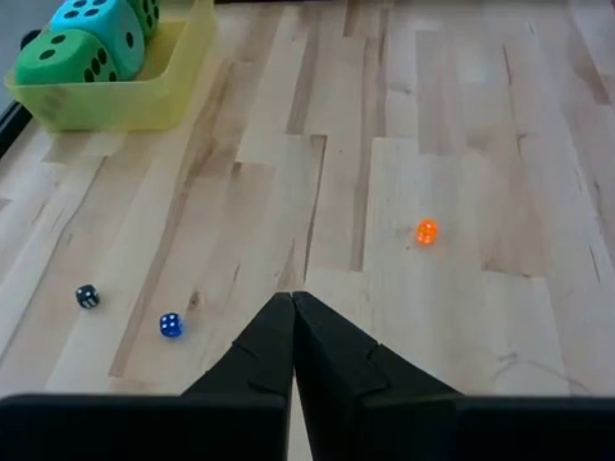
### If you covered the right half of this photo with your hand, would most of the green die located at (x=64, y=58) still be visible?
Yes.

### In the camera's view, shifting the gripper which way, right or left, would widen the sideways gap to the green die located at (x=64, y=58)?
Right.

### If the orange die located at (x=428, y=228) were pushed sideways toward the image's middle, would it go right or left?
Left.

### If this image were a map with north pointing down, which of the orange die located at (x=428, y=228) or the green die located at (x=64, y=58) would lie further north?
The orange die.

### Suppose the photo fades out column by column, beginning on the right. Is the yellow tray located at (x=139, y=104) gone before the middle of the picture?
No.

